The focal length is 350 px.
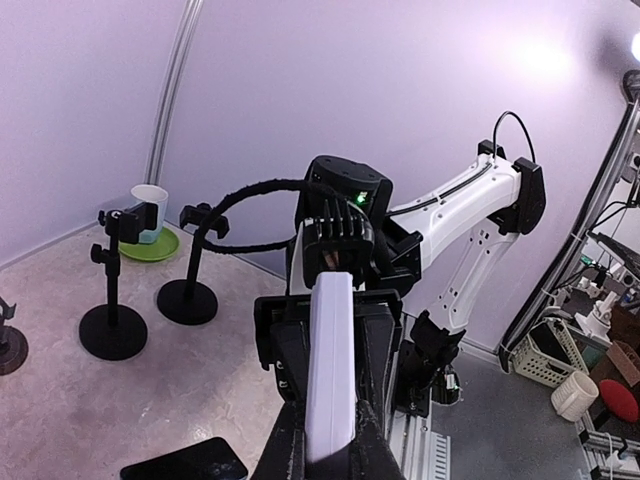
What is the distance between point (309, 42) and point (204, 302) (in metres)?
0.57

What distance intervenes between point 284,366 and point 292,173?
62.7cm

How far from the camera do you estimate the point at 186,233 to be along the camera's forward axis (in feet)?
2.66

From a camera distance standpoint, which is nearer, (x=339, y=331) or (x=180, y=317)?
(x=339, y=331)

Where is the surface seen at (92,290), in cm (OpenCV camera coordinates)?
(-40.4, 8.8, 53.1)

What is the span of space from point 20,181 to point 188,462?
55.7 centimetres

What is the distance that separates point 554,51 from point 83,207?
1067 mm

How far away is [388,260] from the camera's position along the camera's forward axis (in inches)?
12.31

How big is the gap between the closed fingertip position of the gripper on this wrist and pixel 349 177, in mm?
198

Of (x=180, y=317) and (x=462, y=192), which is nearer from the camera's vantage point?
(x=462, y=192)

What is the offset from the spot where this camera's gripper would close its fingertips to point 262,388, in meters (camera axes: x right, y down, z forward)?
(-0.091, 0.174, 0.407)

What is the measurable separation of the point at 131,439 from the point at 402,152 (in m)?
0.69

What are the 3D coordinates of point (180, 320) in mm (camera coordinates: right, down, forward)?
(-238, 135, 556)

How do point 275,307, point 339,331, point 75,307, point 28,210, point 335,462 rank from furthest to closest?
point 28,210 → point 75,307 → point 275,307 → point 339,331 → point 335,462

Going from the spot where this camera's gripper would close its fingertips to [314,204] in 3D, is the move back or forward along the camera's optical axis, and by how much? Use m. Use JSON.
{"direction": "forward", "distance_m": 0.159}

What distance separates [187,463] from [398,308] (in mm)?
320

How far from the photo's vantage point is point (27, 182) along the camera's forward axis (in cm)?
49.2

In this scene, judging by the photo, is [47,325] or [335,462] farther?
[47,325]

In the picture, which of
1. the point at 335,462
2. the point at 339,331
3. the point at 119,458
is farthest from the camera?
the point at 119,458

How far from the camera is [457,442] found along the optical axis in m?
0.51

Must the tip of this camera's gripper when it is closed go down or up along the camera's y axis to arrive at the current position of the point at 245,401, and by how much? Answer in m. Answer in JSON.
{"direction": "down", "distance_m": 0.183}

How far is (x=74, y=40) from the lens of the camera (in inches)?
17.88

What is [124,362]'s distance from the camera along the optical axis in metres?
0.44

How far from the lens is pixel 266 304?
23.2cm

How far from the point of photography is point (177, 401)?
423 millimetres

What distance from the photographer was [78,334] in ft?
1.45

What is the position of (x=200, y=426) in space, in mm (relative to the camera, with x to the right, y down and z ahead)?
(-159, 245, 404)
